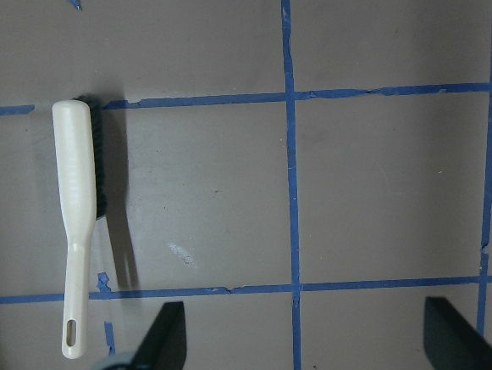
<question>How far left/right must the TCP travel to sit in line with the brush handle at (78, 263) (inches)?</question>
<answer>8.8 to the left</answer>
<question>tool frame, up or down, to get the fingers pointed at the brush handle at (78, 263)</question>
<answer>down</answer>
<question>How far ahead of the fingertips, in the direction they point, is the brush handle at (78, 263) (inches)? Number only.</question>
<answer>10.1</answer>
